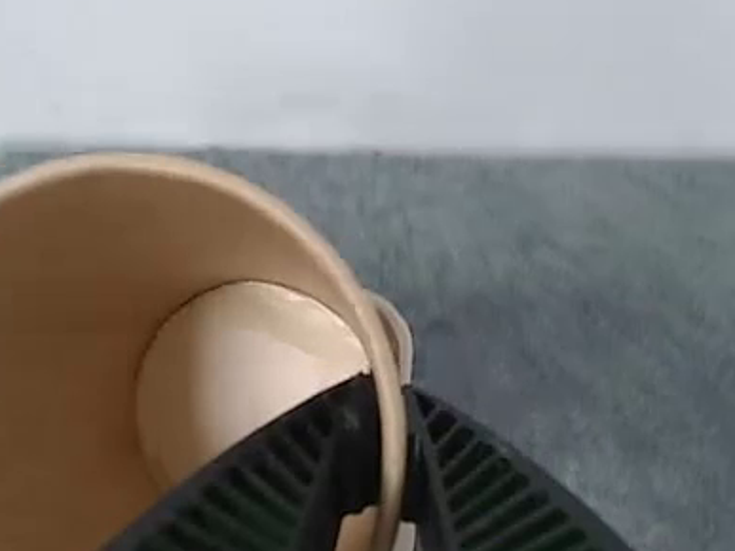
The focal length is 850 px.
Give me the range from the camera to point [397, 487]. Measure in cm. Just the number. 12.0
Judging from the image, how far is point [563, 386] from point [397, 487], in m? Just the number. 0.249
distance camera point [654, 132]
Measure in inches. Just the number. 15.6
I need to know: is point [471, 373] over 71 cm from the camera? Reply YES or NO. NO
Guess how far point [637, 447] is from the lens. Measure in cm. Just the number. 34.0
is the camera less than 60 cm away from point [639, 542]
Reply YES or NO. YES
